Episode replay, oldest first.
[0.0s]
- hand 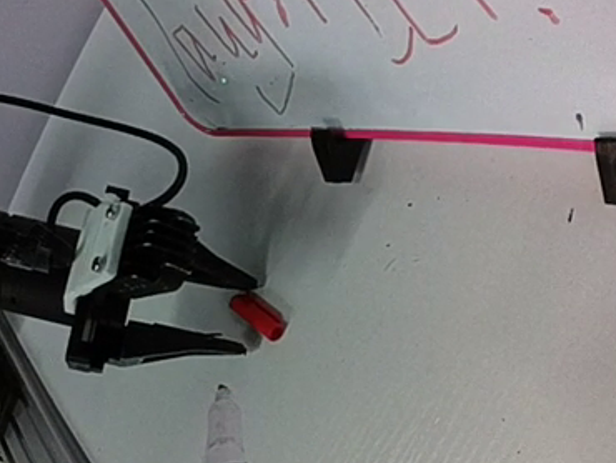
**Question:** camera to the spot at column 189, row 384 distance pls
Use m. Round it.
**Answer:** 0.37 meters or so.

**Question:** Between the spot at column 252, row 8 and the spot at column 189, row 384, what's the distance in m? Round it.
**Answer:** Best guess: 0.24 meters.

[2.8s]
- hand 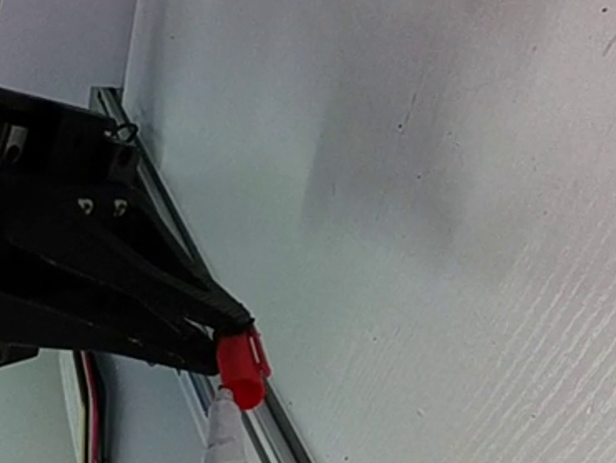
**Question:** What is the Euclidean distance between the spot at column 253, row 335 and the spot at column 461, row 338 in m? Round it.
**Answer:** 0.08 meters or so.

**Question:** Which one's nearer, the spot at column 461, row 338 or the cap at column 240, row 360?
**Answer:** The cap at column 240, row 360 is closest.

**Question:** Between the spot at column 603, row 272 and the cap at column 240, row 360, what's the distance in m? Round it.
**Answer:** It's about 0.11 meters.

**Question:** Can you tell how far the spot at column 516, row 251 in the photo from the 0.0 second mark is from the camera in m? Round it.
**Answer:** Roughly 0.26 meters from the viewpoint.

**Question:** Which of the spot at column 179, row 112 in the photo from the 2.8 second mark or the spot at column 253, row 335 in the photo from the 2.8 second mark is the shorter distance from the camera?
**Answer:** I'd say the spot at column 253, row 335 in the photo from the 2.8 second mark.

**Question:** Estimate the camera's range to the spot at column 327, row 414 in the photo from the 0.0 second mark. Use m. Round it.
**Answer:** About 0.30 meters.

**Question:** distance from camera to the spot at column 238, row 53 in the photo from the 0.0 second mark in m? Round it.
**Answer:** The camera is 0.32 meters from the spot at column 238, row 53 in the photo from the 0.0 second mark.

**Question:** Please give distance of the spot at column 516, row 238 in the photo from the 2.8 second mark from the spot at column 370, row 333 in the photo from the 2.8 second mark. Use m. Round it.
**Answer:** Roughly 0.09 meters in a straight line.

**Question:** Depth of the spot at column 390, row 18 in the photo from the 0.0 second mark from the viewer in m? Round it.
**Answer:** The depth is 0.24 meters.

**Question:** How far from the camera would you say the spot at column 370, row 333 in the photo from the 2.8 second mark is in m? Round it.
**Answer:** The spot at column 370, row 333 in the photo from the 2.8 second mark sits about 0.26 meters away.

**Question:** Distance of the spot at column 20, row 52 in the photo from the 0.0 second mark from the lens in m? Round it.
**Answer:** Its depth is about 0.63 meters.

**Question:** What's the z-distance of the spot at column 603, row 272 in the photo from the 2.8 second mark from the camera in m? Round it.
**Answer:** That's 0.16 meters.

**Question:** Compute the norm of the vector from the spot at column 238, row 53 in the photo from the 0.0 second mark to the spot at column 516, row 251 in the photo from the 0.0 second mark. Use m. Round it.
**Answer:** They're about 0.18 meters apart.

